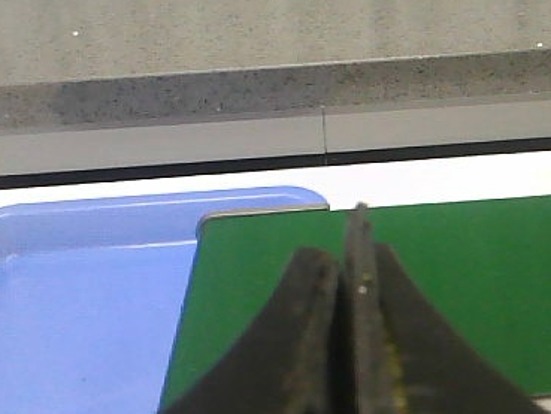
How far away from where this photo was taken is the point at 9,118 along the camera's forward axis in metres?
0.57

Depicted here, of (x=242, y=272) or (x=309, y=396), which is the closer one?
(x=309, y=396)

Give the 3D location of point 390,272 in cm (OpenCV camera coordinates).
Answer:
(1.6, 0.9, 10.2)

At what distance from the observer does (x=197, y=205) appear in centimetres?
51.0

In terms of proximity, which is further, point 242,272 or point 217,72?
point 217,72

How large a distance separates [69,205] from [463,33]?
32.7 centimetres

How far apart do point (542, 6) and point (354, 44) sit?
0.18 meters

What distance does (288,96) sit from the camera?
56.4 centimetres

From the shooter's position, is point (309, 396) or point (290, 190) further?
point (290, 190)

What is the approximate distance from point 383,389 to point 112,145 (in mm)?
536

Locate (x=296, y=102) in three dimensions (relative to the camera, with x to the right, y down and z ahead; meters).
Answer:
(0.016, -0.081, 0.568)

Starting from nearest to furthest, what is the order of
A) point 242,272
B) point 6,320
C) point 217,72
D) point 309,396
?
point 309,396, point 242,272, point 6,320, point 217,72

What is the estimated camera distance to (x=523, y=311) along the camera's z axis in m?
0.34

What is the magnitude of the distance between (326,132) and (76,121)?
0.630 ft

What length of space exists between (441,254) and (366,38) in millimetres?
259

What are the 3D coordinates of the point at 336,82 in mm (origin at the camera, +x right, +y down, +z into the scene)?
(47, -95, 556)

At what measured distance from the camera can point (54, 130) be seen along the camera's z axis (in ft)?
1.91

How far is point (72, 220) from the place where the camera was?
51.5cm

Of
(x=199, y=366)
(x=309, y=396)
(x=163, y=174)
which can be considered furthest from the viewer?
(x=163, y=174)

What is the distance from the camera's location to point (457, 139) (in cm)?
59.0

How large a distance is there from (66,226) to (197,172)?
0.409ft

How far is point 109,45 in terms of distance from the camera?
2.011 feet

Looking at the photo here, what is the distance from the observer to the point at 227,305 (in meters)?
0.37
